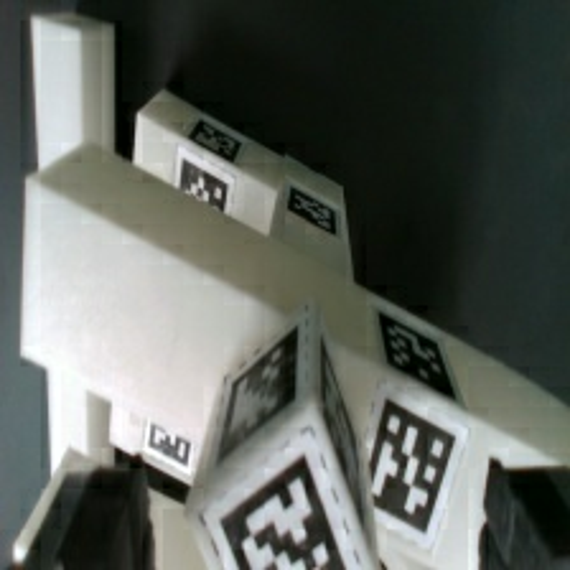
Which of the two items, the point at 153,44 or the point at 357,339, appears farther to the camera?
the point at 153,44

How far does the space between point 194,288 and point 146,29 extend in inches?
4.59

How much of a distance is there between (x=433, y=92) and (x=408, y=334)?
3.56 inches

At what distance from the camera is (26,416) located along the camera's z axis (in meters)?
0.24

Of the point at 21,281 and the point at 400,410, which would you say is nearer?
the point at 400,410

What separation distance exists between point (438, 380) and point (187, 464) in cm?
13.8

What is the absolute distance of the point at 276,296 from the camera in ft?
0.36

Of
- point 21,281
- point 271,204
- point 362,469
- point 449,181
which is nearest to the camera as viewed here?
point 362,469

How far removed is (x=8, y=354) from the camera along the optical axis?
0.765 ft

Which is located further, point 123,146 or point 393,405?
point 123,146

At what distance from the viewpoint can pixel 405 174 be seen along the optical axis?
0.20 meters

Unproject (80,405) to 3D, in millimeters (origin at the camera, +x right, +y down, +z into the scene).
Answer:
(-105, 35, 202)

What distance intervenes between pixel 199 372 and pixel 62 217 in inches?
1.66

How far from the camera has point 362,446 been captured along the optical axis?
109mm

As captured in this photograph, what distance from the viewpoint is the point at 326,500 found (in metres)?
0.08

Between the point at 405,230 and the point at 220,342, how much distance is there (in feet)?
0.41

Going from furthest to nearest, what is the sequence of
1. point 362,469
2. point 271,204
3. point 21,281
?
1. point 21,281
2. point 271,204
3. point 362,469

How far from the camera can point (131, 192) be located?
118 millimetres

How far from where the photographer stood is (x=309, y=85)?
0.19 m

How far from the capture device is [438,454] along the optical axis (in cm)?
11.1

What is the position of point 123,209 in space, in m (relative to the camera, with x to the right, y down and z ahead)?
(-0.046, -0.011, 0.111)

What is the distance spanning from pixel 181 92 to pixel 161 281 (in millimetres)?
105

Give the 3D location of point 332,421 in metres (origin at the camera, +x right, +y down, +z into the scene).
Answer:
(0.009, 0.017, 0.084)
